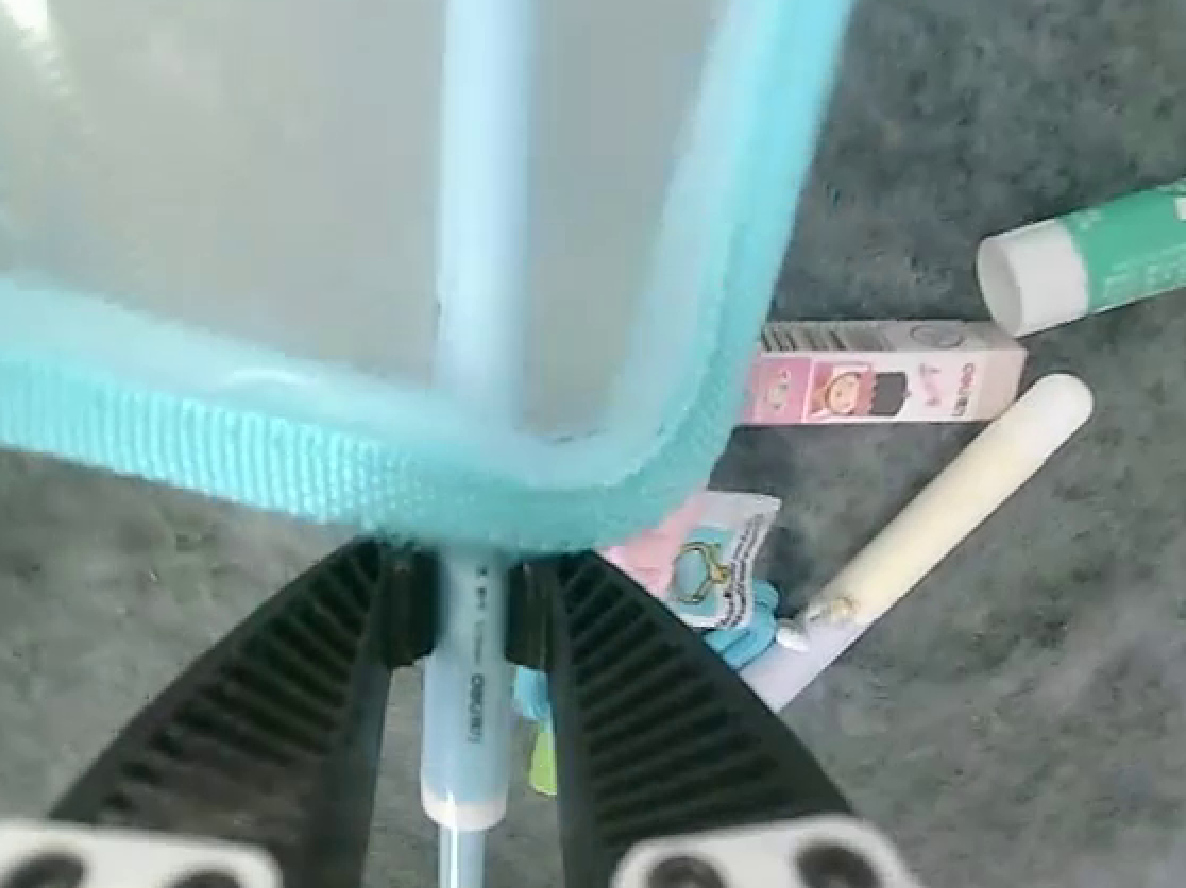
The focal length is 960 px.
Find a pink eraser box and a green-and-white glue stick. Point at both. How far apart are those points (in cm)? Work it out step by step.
Pink eraser box: at (885, 372), depth ≈ 18.8 cm
Green-and-white glue stick: at (1119, 255), depth ≈ 17.6 cm
Offset in the image plane ≈ 4.3 cm
Depth offset = 18.8 - 17.6 = 1.2 cm
Distance = √(offset in the image plane² + depth offset²) = √(4.3² + 1.2²) = 4.5 cm
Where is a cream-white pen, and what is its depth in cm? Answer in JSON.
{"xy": [949, 508], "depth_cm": 19.1}
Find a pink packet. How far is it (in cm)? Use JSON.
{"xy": [693, 564], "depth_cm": 22.0}
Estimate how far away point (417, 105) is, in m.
0.177
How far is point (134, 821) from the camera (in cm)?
7.9
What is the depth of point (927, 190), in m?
0.189
